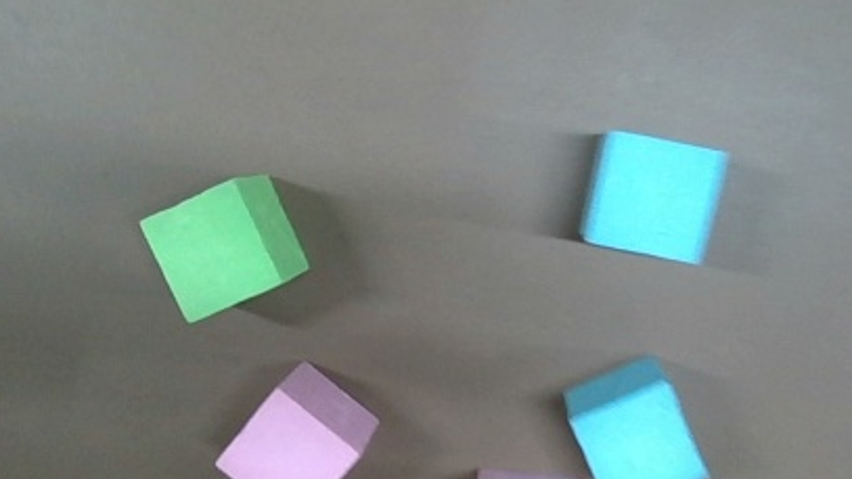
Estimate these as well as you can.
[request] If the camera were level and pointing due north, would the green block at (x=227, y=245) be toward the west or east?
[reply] west
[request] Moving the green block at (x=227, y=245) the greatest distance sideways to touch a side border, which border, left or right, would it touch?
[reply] right
